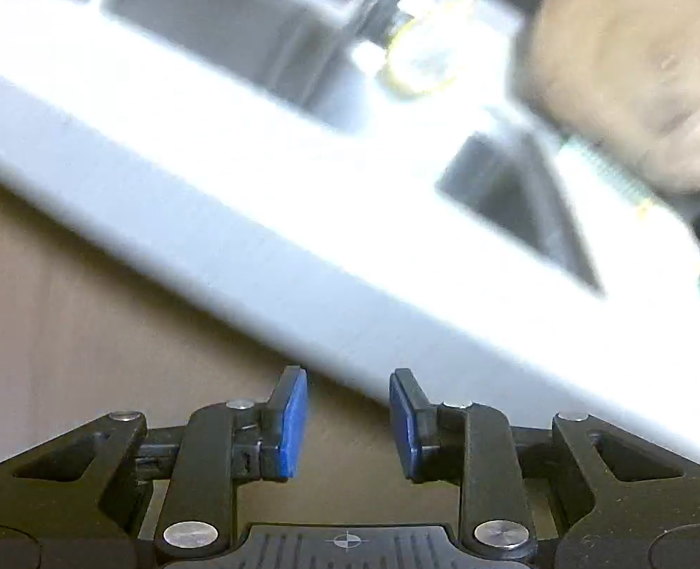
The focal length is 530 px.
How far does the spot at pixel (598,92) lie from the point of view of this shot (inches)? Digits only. 23.8
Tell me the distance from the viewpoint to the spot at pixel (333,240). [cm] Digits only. 20.7
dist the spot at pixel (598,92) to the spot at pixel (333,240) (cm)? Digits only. 56.9
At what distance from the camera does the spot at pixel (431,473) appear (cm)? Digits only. 10.7
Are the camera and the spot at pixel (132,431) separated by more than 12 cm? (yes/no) No
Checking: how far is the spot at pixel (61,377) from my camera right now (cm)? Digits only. 20.0
